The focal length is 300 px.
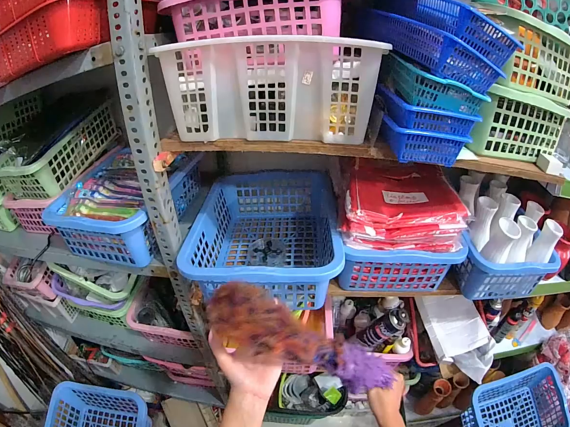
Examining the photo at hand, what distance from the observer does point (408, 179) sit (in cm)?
66.2

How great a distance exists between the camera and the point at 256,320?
0.277m

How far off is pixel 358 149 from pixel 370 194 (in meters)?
0.196

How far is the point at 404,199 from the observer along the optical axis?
603 mm

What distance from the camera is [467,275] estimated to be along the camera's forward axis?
602mm

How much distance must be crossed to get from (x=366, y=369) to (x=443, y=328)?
21.40 inches

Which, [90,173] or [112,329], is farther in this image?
[112,329]

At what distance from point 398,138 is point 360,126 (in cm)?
6.7

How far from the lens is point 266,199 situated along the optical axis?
2.825 feet

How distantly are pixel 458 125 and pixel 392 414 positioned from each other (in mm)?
472

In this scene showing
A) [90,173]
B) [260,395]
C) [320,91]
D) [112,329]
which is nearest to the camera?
[260,395]

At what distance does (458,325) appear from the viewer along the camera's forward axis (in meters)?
0.768

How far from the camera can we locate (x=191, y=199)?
786 mm

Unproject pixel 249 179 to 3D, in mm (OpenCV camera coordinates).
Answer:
(-101, -100, 852)

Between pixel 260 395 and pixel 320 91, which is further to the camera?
pixel 320 91

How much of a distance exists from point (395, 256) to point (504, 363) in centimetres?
117.9

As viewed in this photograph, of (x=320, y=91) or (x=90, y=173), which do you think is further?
(x=90, y=173)

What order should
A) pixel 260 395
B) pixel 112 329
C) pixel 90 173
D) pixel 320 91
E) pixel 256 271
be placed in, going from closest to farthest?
pixel 260 395
pixel 320 91
pixel 256 271
pixel 90 173
pixel 112 329

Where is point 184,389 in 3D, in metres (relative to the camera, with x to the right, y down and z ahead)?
(-0.491, 0.883, 1.228)

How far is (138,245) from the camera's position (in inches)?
21.54

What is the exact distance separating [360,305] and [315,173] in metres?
0.462

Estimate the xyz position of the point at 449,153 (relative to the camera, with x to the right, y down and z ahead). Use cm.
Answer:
(25.1, -9.2, 39.6)

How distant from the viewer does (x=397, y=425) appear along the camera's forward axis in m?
0.382
